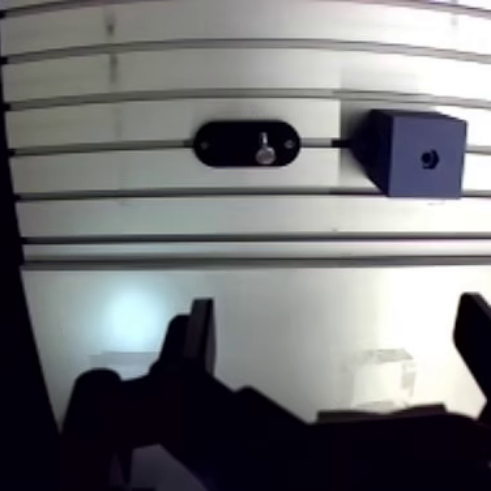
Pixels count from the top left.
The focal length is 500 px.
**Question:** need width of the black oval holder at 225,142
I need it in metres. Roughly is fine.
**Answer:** Probably around 0.04 metres.

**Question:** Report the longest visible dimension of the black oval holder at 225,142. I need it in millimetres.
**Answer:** That's around 107 millimetres.

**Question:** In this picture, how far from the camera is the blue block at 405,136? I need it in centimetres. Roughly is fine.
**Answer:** 42 centimetres or so.

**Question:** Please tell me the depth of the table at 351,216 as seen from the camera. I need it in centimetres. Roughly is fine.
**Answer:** It's roughly 52 centimetres from the lens.

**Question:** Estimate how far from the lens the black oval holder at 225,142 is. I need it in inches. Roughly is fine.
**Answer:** I'd say 19 inches.

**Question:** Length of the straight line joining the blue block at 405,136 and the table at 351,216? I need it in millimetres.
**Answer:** That's roughly 123 millimetres.

